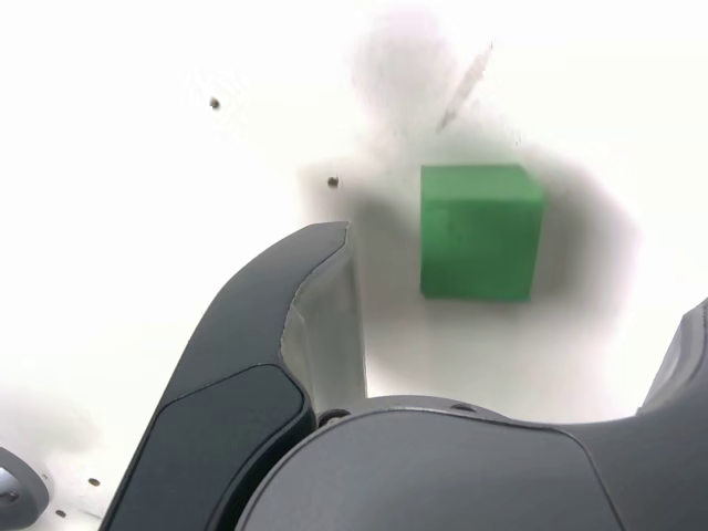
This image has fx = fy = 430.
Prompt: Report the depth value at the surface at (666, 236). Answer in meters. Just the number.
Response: 0.177

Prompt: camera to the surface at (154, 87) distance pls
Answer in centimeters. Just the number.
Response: 17.6

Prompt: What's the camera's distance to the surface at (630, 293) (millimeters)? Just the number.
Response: 192

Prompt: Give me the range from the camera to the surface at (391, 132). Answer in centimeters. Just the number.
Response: 17.2

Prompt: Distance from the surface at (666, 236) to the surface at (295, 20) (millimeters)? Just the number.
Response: 171

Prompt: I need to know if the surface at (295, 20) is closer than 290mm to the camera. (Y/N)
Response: Y

